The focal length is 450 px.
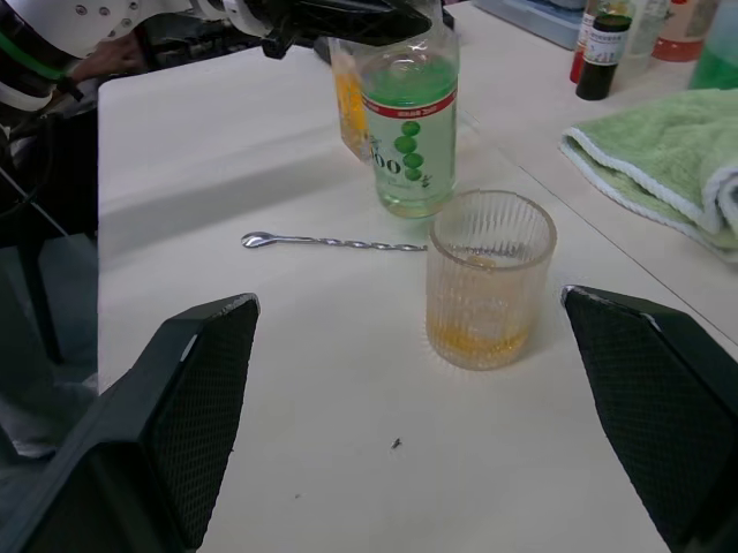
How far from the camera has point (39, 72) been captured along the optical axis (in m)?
0.314

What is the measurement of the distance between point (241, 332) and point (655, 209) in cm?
40.4

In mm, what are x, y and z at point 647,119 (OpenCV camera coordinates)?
(277, -154, 442)

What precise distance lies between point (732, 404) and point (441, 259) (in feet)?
0.656

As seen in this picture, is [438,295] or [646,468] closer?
[646,468]

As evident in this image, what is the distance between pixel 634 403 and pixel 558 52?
0.674 m

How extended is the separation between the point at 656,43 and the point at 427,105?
1.524 ft

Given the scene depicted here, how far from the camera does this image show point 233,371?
85 mm

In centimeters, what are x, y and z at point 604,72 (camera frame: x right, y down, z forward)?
(26.9, -23.1, 50.8)

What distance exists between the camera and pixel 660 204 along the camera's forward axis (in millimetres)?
381

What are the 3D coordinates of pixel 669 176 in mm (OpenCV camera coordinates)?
(259, -84, 383)

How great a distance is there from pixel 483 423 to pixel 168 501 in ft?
0.785

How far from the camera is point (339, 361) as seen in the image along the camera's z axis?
0.308 meters

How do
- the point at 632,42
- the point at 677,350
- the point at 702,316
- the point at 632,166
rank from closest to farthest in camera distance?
the point at 677,350
the point at 702,316
the point at 632,166
the point at 632,42

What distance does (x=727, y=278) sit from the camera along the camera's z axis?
1.101 feet

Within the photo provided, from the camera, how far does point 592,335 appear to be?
0.092 m

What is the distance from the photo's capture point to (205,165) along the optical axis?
477 mm

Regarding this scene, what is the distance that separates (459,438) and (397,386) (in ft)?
0.165

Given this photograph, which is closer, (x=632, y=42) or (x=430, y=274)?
(x=430, y=274)

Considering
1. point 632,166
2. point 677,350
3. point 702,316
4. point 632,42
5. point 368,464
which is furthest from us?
point 632,42

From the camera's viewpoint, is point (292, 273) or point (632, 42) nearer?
point (292, 273)

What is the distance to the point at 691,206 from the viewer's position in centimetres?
35.8

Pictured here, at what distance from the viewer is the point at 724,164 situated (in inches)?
12.45
